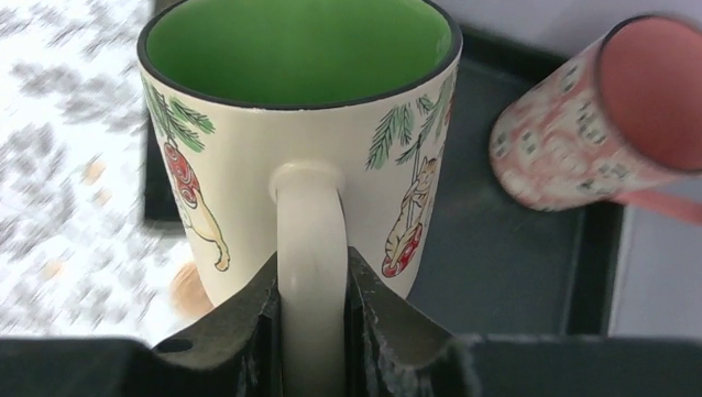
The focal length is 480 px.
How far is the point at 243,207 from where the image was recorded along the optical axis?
13.4 centimetres

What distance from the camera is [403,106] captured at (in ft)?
0.409

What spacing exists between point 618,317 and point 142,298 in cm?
37.0

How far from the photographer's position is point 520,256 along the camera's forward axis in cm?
34.6

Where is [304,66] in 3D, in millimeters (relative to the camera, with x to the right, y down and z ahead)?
(-20, -57, 204)

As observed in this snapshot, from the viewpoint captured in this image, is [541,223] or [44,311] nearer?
[44,311]

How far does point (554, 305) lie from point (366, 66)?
238mm

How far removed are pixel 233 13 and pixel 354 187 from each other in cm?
9.6

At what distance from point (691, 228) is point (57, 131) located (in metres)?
0.459

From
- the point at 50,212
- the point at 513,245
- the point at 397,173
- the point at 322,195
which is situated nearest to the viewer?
the point at 322,195

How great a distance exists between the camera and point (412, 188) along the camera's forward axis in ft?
0.488

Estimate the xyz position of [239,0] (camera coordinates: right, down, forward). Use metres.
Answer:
(-0.043, -0.076, 0.180)

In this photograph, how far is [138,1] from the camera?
1.081 feet

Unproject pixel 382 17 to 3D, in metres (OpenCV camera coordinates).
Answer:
(0.012, -0.070, 0.184)

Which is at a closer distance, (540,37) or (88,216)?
(88,216)

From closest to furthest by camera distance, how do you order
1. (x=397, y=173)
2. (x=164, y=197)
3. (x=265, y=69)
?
(x=397, y=173) < (x=265, y=69) < (x=164, y=197)

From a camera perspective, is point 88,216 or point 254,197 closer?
point 254,197

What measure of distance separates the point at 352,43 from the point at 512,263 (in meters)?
0.216

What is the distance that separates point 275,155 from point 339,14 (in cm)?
9.4

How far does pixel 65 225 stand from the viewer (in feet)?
0.960

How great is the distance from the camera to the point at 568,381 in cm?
3.3

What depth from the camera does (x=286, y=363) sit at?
0.325 ft

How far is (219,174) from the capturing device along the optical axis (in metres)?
0.129
